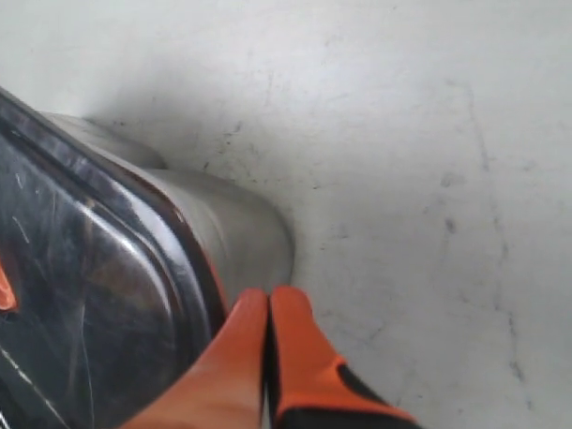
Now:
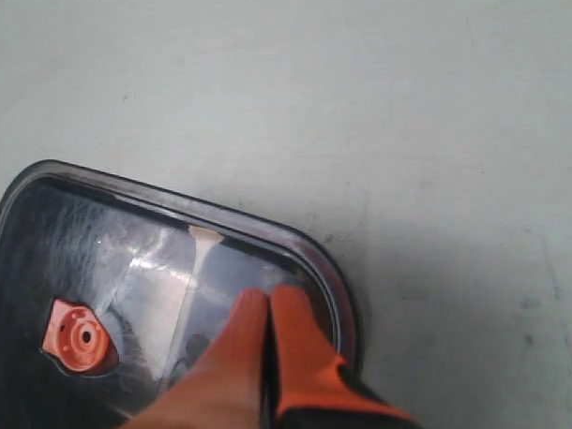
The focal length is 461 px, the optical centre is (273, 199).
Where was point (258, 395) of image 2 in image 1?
on the gripper
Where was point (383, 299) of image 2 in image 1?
[296, 190]
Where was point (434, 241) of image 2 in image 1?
[344, 113]
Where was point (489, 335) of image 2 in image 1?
[407, 223]
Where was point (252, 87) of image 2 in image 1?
out of view
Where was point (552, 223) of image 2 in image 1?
[481, 66]
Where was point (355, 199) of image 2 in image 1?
[260, 73]
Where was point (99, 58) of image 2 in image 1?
out of view
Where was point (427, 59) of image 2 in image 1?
out of view
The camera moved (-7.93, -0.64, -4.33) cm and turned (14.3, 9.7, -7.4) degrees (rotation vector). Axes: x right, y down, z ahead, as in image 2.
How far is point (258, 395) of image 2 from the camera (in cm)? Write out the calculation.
Same point in image 1: it moves with the camera, so can't triangulate
Depth ≈ 7.2 cm
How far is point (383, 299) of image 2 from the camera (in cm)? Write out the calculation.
Same point in image 1: (296, 190)
Lens distortion: small
Without the rotation = (296, 190) rotated by (-14.3, -9.7, 7.4) degrees = (210, 305)
Disparity in x = 210 − 383 = -173 px
Pixels from centre = 210 − 273 = -63 px
Depth = (focal length × move right − pixels from centre × move ahead) ÷ disparity = (461 × (-7.93) − (-63) × (-4.33)) ÷ (-173) = (-3655.73 − 272.79) ÷ (-173) = -3928.52 ÷ (-173) = 22.7 cm
